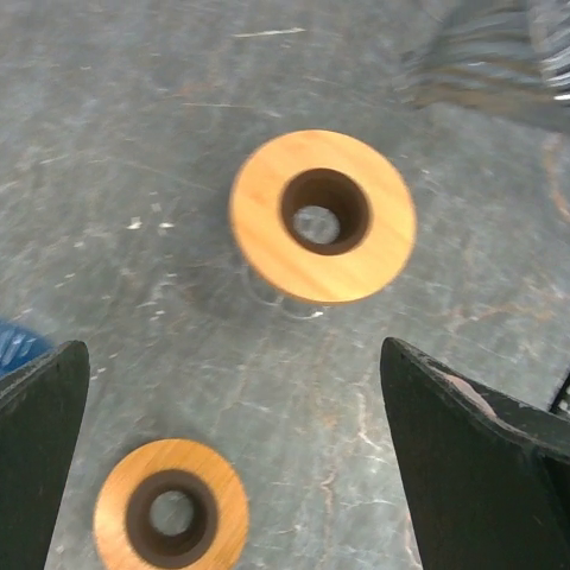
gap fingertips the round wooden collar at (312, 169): 217mm.
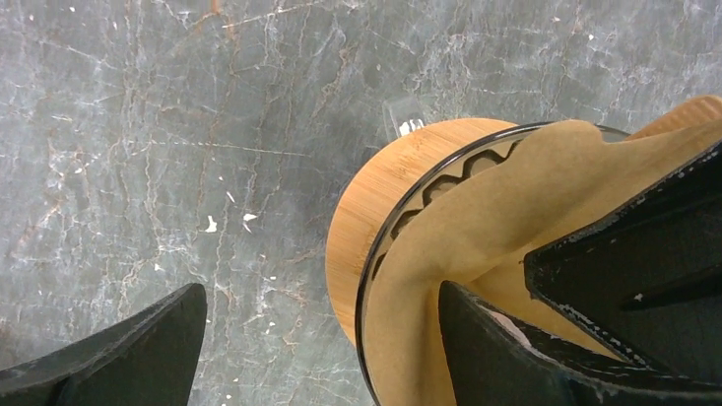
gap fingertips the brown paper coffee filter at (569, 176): 85mm.
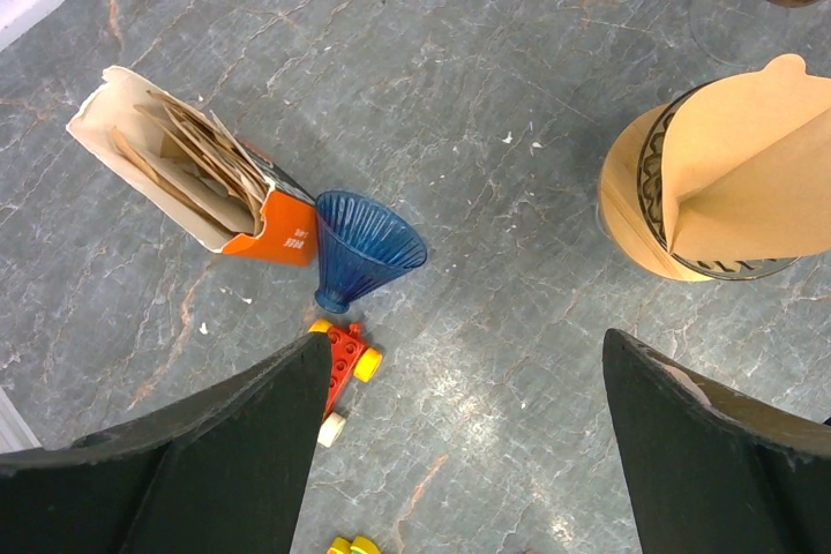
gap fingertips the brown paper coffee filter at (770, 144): 234mm.
